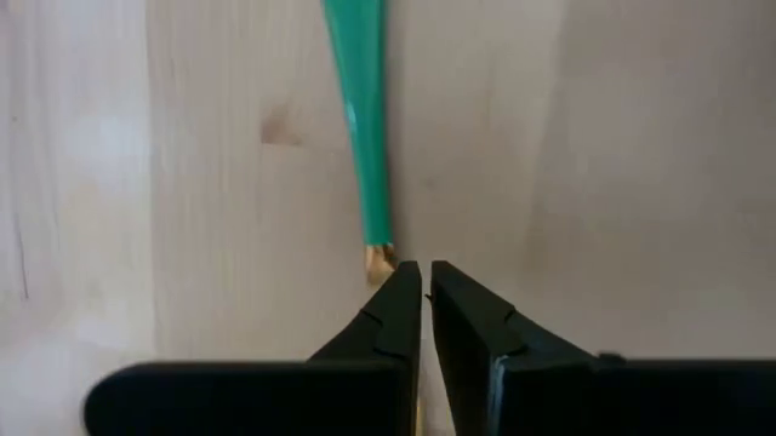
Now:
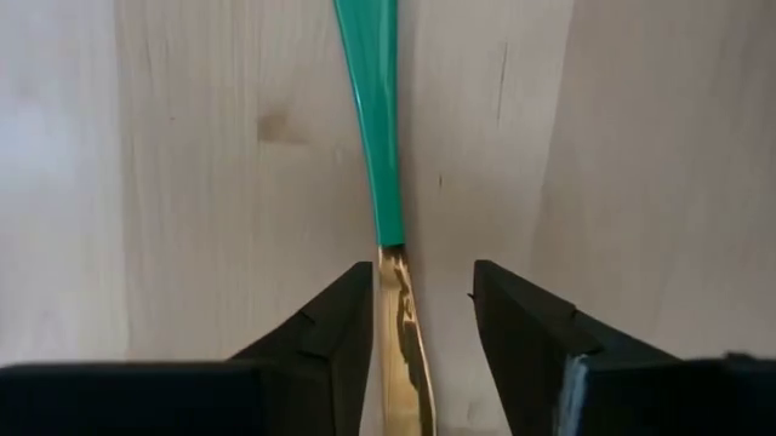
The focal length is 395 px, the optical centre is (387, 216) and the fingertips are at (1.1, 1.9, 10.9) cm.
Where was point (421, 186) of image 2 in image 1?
[409, 186]
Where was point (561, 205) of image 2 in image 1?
[555, 207]
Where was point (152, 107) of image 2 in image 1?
[175, 112]
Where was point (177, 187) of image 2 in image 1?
[194, 185]
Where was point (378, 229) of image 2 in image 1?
[367, 230]
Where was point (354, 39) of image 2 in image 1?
[349, 51]
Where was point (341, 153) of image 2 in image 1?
[334, 154]
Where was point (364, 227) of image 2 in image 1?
[353, 226]
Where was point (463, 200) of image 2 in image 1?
[450, 200]
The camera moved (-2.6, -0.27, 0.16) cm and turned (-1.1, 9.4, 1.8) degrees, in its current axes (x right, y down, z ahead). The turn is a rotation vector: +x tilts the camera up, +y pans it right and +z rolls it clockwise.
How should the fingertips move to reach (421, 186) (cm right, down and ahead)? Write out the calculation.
Match in image 1: (409, 186)
Lens distortion: small
With the camera's turn undone = (409, 186) rotated by (1.1, -9.4, -1.8) degrees = (343, 179)
Disparity in x = 343 − 421 = -78 px
Pixels from centre = 343 − 387 = -44 px
Depth = (focal length × move right − pixels from centre × move ahead) ÷ disparity = (395 × (-2.6) − (-44) × 0.16) ÷ (-78) = (-1027 − (-7.04)) ÷ (-78) = -1019.96 ÷ (-78) = 13.1 cm
Right of the camera = (x − centre x) × depth ÷ focal length = (421 − 387) × 13.1 ÷ 395 = 1.1 cm
Down from the camera = (y − centre y) × depth ÷ focal length = (186 − 216) × 13.1 ÷ 395 = -1.0 cm
From the fingertips = (right, down, depth) − fingertips = (1.1, -1.0, 13.1) − (1.1, 1.9, 10.9) = (0.0, -2.9, 2.2) cm
Between the fingers? no
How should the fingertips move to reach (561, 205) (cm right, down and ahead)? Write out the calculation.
Match in image 1: (555, 207)
Lens distortion: small
With the camera's turn undone = (555, 207) rotated by (1.1, -9.4, -1.8) degrees = (483, 196)
Disparity in x = 483 − 561 = -78 px
Pixels from centre = 483 − 387 = 96 px
Depth = (focal length × move right − pixels from centre × move ahead) ÷ disparity = (395 × (-2.6) − 96 × 0.16) ÷ (-78) = (-1027 − 15.36) ÷ (-78) = -1042.36 ÷ (-78) = 13.4 cm
Right of the camera = (x − centre x) × depth ÷ focal length = (561 − 387) × 13.4 ÷ 395 = 5.9 cm
Down from the camera = (y − centre y) × depth ÷ focal length = (205 − 216) × 13.4 ÷ 395 = -0.4 cm
From the fingertips = (right, down, depth) − fingertips = (5.9, -0.4, 13.4) − (1.1, 1.9, 10.9) = (4.8, -2.3, 2.5) cm
Between the fingers? no
